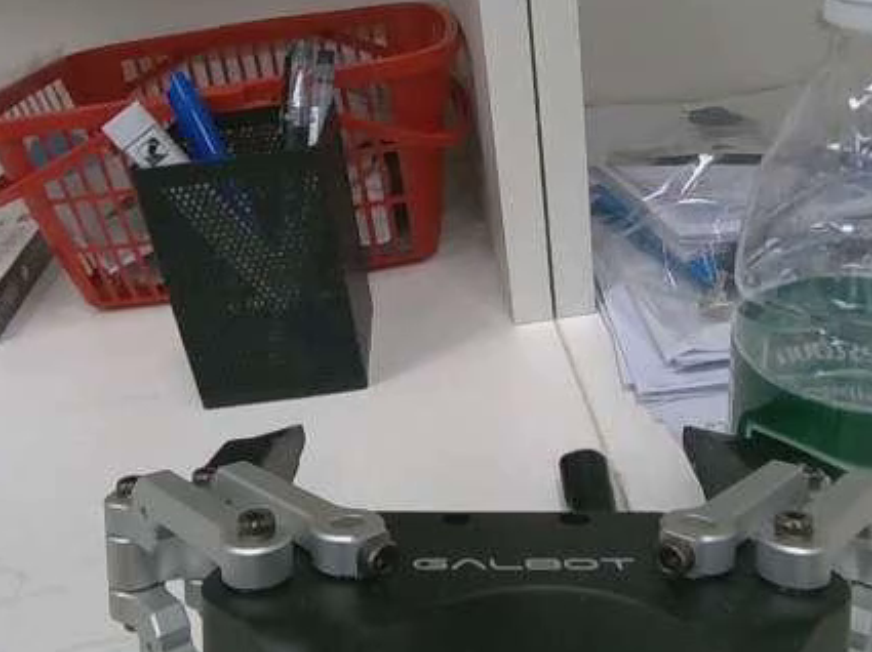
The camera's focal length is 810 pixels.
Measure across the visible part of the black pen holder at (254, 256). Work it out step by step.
Physical size ≈ 12.7 cm
Edge pixels: (229, 116), (280, 396)
Size in pixels = √((280 − 229)² + (396 − 116)²) = 285 px
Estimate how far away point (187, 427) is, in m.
0.333
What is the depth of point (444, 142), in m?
0.395
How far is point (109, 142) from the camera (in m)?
0.370
